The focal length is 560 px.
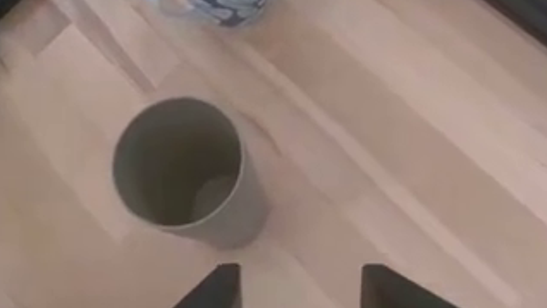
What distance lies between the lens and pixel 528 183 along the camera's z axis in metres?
0.40

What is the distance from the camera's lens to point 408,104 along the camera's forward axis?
43.4 centimetres

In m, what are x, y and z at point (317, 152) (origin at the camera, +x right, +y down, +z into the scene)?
(0.033, -0.001, 0.433)

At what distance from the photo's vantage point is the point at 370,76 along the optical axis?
44.6 centimetres

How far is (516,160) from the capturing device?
1.337 feet

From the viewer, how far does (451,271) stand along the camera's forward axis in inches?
15.38

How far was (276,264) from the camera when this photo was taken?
411 mm

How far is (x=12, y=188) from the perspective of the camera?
1.532 feet

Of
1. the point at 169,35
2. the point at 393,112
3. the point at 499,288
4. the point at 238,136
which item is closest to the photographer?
the point at 238,136

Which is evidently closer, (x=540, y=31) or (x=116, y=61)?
(x=540, y=31)

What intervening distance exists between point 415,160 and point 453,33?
4.17 inches

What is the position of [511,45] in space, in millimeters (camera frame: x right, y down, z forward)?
(178, -80, 435)

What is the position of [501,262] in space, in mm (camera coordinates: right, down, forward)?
(157, 75, 388)

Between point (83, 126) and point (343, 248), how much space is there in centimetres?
24.1

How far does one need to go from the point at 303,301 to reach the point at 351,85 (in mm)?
171

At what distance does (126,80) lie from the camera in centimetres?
48.1

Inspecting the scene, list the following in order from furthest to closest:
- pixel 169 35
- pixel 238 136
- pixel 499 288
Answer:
pixel 169 35
pixel 499 288
pixel 238 136

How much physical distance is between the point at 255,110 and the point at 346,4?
11.4 centimetres

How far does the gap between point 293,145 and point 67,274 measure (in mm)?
207

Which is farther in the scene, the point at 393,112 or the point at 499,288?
the point at 393,112

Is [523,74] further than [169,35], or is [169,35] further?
[169,35]

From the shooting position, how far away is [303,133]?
440 mm

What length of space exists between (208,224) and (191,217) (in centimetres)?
11.7
